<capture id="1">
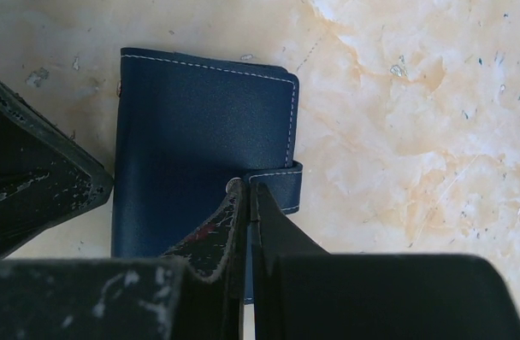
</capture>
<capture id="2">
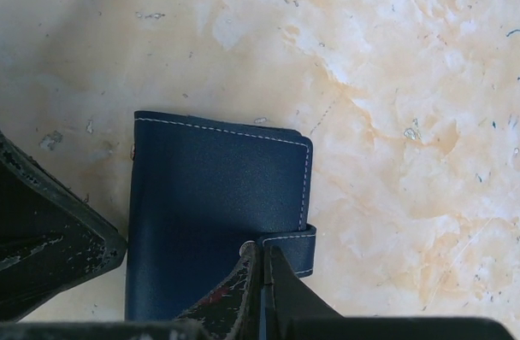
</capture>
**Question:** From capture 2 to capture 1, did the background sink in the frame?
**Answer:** No

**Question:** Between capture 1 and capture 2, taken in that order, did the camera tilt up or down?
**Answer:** Up

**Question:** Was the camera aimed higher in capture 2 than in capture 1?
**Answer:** Yes

